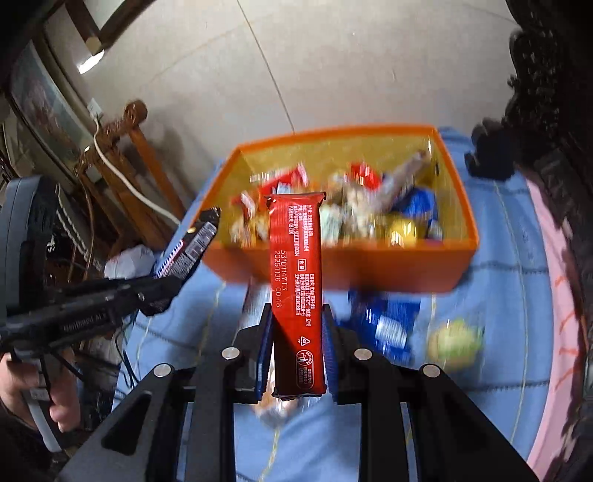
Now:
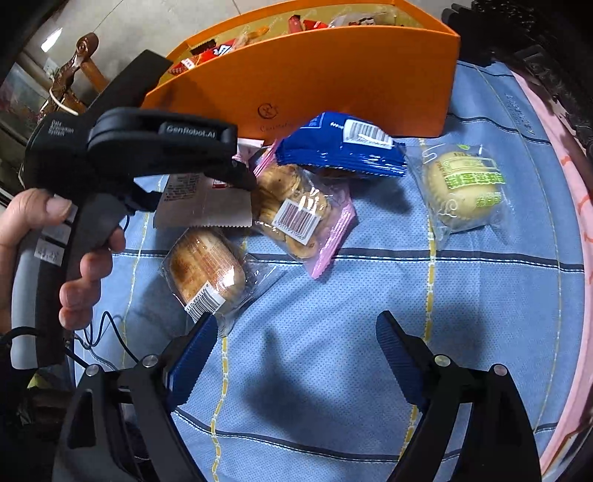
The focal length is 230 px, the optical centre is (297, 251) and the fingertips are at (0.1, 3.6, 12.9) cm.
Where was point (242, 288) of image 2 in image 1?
[297, 407]
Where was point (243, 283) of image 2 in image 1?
[296, 405]
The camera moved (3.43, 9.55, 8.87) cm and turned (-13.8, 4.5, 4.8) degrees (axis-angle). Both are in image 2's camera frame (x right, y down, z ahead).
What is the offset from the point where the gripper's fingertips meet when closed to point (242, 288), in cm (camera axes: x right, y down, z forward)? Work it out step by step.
Match in image 1: (297, 407)
Lens distortion: too large to triangulate
Depth by eye ~ 16.3 cm
Right of the camera = (x - centre x) * depth / focal length = (242 - 297) * 16.3 / 230 = -3.9 cm
Down from the camera = (y - centre y) * depth / focal length = (288 - 251) * 16.3 / 230 = 2.6 cm
Offset = (right, down, depth) - fingertips = (-3.9, 2.6, 16.3) - (0.1, 3.6, 12.9) = (-4.0, -1.0, 3.4) cm
Would closing now pinch that exact spot? no
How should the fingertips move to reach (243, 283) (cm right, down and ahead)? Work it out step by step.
Match in image 1: (296, 405)
Lens distortion: too large to triangulate
Depth by eye ~ 16.2 cm
Right of the camera = (x - centre x) * depth / focal length = (243 - 297) * 16.2 / 230 = -3.8 cm
Down from the camera = (y - centre y) * depth / focal length = (283 - 251) * 16.2 / 230 = 2.3 cm
Offset = (right, down, depth) - fingertips = (-3.8, 2.3, 16.2) - (0.1, 3.6, 12.9) = (-3.9, -1.3, 3.3) cm
Would closing now pinch that exact spot? no
